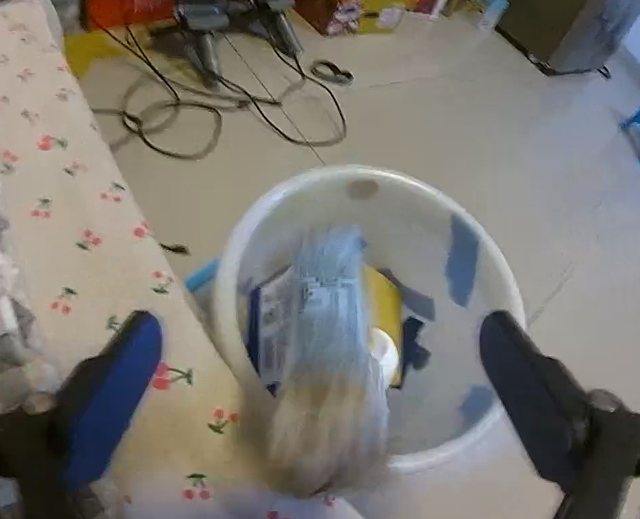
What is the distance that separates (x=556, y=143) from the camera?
3.409ft

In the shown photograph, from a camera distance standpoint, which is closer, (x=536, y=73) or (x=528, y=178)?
(x=528, y=178)

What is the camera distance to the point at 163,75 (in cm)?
67.3

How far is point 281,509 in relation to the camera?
0.143 meters

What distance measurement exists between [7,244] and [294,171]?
21.08 inches

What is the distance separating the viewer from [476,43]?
4.048 ft

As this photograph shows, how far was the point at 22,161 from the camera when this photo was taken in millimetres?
180

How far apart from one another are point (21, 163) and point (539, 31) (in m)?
1.714

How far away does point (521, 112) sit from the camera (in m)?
1.056

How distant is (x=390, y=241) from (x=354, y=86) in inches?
24.94

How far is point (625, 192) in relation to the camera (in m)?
1.064

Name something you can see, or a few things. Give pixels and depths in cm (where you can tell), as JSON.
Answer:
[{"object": "white bin", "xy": [371, 192], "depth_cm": 27.2}, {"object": "pale blue packet", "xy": [329, 359]}]

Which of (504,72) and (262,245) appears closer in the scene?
(262,245)

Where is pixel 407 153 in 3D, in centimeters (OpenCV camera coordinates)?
(17.3, -20.6, 77.5)

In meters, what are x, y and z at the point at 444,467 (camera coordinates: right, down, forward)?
(0.165, 0.285, 0.488)

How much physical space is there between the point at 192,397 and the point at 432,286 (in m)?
0.212

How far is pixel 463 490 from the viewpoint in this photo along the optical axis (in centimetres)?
47.6

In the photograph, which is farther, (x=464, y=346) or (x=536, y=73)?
(x=536, y=73)
